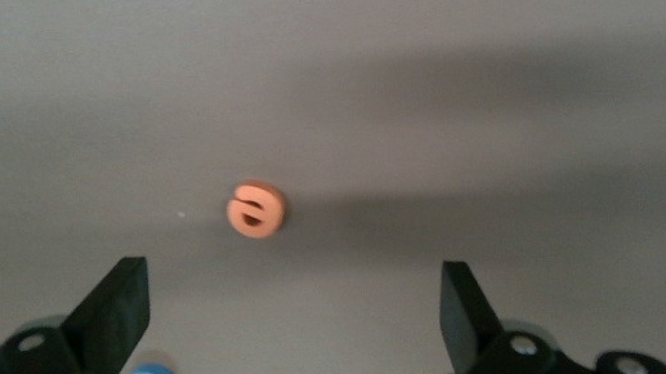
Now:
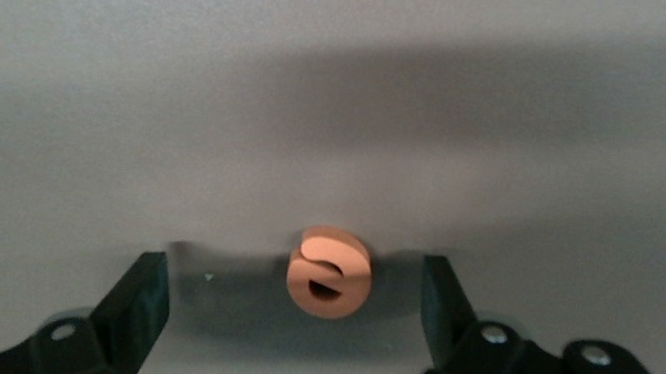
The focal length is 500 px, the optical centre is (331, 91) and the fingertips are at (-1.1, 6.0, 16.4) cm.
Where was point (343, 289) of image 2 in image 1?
[264, 218]
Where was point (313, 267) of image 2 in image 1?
[244, 205]
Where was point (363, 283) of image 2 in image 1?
[276, 213]
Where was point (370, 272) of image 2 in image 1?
[280, 207]
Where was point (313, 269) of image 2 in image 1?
[244, 206]
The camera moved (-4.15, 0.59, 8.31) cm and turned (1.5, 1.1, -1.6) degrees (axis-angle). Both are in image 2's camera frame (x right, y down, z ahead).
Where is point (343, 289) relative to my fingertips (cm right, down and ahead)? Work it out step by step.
Same point in image 1: (264, 218)
Lens distortion: small
Corrected for the turn = (264, 218) rotated by (-1.5, -1.1, 1.6) degrees = (250, 230)
Parallax in x = 250 − 343 = -93 px
Pixels from centre = 250 − 331 = -81 px
Depth = (focal length × move right − pixels from centre × move ahead) / parallax = (500 × (-4.15) − (-81) × 8.31) / (-93) = (-2075 − (-673.11)) / (-93) = -1401.89 / (-93) = 15.1 cm
Right of the camera = (x − centre x) × depth / focal length = (343 − 331) × 15.1 / 500 = 0.4 cm
Down from the camera = (y − centre y) × depth / focal length = (289 − 91) × 15.1 / 500 = 6.0 cm
From the fingertips = (right, down, depth) − fingertips = (0.4, 6.0, 15.1) − (-1.1, 6.0, 16.4) = (1.5, 0.0, -1.3) cm
If I closed now, would that point be between the fingertips? yes
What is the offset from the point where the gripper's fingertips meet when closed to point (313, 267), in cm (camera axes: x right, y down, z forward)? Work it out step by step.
Same point in image 1: (244, 205)
Lens distortion: small
Corrected for the turn = (244, 205) rotated by (-1.5, -1.1, 1.6) degrees = (230, 217)
Parallax in x = 230 − 313 = -83 px
Pixels from centre = 230 − 331 = -101 px
Depth = (focal length × move right − pixels from centre × move ahead) / parallax = (500 × (-4.15) − (-101) × 8.31) / (-83) = (-2075 − (-839.31)) / (-83) = -1235.69 / (-83) = 14.9 cm
Right of the camera = (x − centre x) × depth / focal length = (313 − 331) × 14.9 / 500 = -0.5 cm
Down from the camera = (y − centre y) × depth / focal length = (267 − 91) × 14.9 / 500 = 5.2 cm
From the fingertips = (right, down, depth) − fingertips = (-0.5, 5.2, 14.9) − (-1.1, 6.0, 16.4) = (0.6, -0.8, -1.5) cm
If I closed now, would that point be between the fingertips? yes
